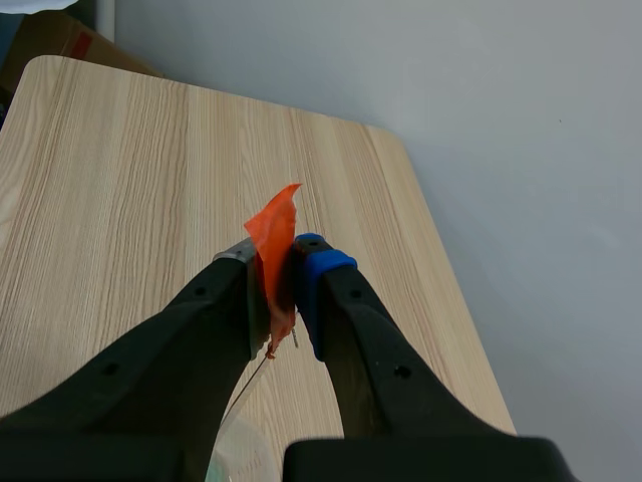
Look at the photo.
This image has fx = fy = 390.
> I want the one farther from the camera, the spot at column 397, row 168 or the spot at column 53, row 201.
the spot at column 397, row 168
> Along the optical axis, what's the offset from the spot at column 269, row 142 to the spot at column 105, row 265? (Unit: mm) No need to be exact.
-205 millimetres
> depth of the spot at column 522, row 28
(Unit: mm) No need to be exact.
569 millimetres
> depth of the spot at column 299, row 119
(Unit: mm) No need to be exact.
668 millimetres
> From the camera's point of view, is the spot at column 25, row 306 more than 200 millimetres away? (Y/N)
Y
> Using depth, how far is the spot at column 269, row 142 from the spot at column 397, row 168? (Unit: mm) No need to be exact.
239 millimetres
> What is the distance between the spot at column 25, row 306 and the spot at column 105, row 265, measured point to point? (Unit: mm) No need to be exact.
76 millimetres
